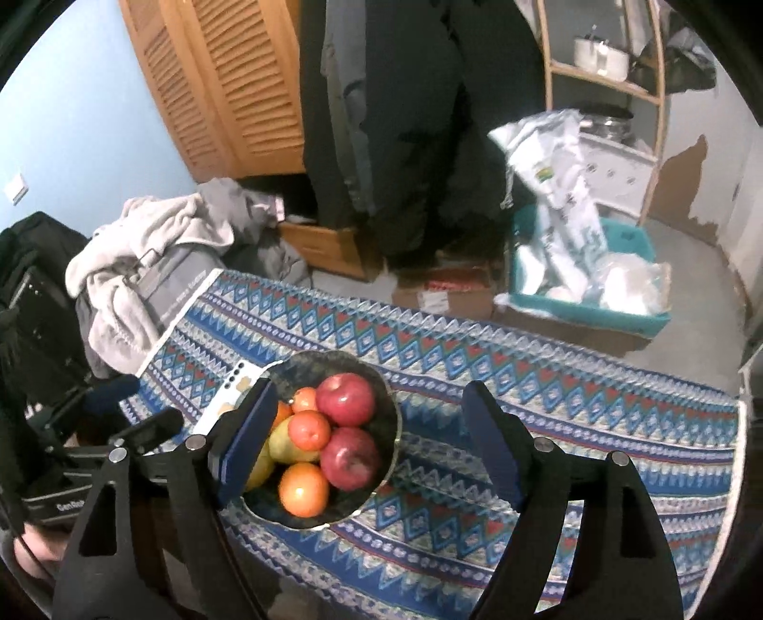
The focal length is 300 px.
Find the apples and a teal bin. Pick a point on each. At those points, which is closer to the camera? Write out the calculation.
Apples: pixel (344, 391), depth ≈ 33.3 cm
Teal bin: pixel (585, 309), depth ≈ 40.6 cm
Compare the depths: 33.3 < 40.6
Closer to the camera: apples
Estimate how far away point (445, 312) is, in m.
0.726
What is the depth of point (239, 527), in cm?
27.8
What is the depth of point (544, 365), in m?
0.340
